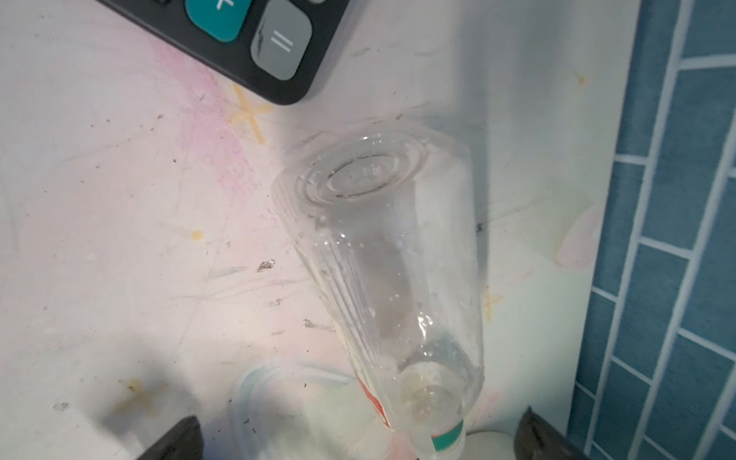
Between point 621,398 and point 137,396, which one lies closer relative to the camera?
point 137,396

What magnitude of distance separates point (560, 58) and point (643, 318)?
235mm

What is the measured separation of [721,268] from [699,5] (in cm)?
16.5

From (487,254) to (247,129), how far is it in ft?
0.558

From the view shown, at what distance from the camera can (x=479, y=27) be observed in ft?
0.563

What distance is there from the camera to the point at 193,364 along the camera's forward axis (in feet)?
0.515

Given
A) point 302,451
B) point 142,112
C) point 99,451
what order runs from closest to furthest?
point 142,112 < point 99,451 < point 302,451

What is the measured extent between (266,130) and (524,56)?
151 millimetres

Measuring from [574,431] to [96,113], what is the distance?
537 millimetres

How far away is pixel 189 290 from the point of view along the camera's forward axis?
146 millimetres

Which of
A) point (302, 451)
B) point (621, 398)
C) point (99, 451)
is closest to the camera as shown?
point (99, 451)

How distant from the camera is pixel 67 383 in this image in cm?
13.5

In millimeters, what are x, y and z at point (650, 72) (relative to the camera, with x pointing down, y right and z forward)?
(-107, 207, 248)

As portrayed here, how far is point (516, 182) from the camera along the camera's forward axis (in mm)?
216

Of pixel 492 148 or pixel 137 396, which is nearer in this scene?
pixel 137 396

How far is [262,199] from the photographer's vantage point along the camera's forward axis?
149mm

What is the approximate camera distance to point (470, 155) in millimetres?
194

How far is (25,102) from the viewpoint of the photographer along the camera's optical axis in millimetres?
106

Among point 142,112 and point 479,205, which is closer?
point 142,112

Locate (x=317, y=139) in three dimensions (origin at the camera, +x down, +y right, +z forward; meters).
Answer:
(-0.039, -0.024, 0.152)

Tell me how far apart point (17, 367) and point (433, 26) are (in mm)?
231

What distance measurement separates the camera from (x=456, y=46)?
169 millimetres

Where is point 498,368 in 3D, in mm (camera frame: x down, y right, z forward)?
(110, 110, 271)
